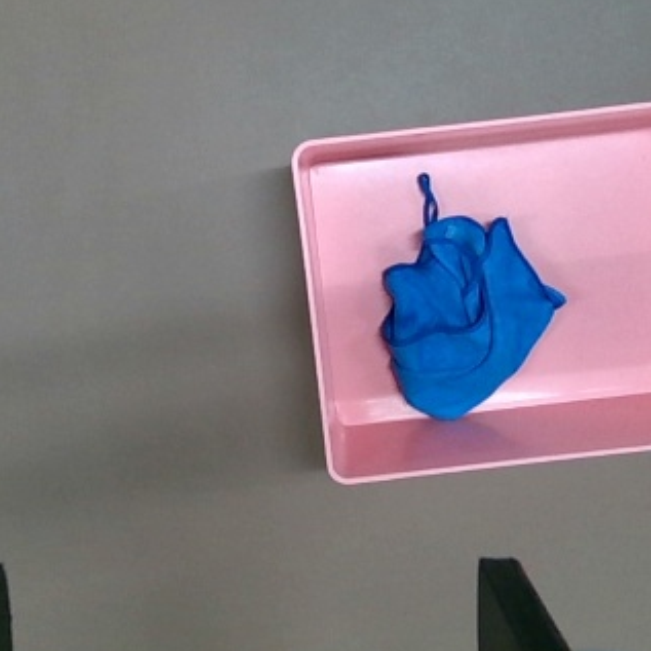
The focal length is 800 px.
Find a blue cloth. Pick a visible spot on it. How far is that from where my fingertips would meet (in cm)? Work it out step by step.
Where the fingertips would meet: pixel (244, 576), depth ≈ 16.4 cm
Blue cloth: pixel (471, 313), depth ≈ 61.0 cm
Ahead = object depth - fingertip depth = 61.0 - 16.4 = 44.6 cm
Right of the fingertips ≈ 14.5 cm
Down from the fingertips ≈ -3.9 cm
Distance = √(ahead² + right² + down²) = √(44.6² + 14.5² + (-3.9)²) = 47.1 cm
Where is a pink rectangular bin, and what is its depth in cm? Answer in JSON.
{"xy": [641, 206], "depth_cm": 62.9}
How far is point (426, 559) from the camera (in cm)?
67.4
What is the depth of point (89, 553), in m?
0.678
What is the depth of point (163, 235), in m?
0.639
